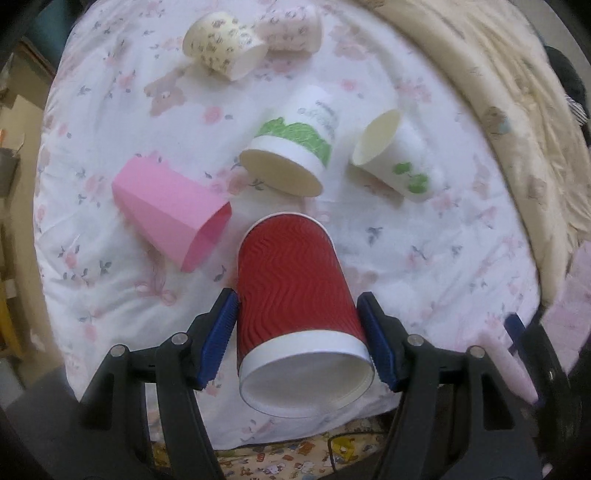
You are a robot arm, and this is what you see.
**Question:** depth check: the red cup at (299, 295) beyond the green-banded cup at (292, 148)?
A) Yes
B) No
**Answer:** B)

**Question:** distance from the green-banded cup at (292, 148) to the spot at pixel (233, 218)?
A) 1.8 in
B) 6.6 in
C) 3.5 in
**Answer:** C)

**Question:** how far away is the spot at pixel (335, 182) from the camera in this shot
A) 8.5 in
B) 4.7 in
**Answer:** A)

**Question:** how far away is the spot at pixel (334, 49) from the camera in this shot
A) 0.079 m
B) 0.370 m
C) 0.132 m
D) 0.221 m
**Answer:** D)

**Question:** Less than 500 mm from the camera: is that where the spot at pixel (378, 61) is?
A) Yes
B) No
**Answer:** A)

